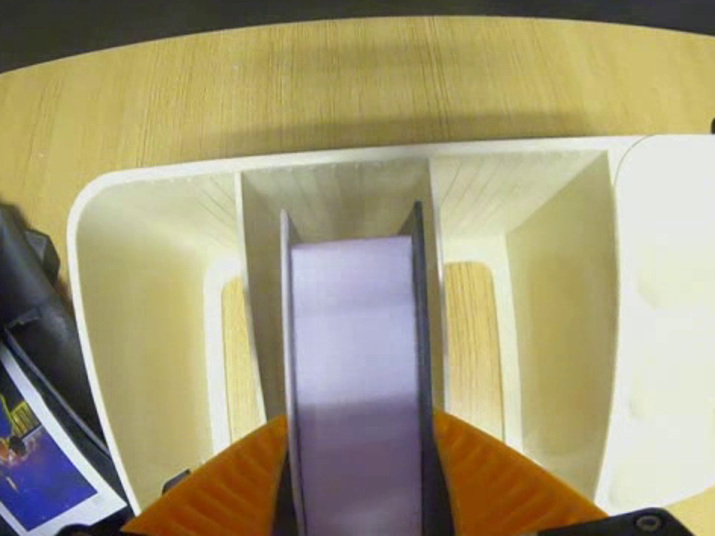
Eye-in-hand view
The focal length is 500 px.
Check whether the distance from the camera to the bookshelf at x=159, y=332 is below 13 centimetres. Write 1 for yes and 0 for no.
0
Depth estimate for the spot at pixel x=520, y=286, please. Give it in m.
around 0.334 metres
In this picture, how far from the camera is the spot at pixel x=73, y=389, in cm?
around 32.9 centimetres
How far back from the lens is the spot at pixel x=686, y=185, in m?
around 0.185 metres
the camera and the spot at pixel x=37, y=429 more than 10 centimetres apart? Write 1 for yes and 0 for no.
1
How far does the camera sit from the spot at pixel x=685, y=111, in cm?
around 37.5 centimetres
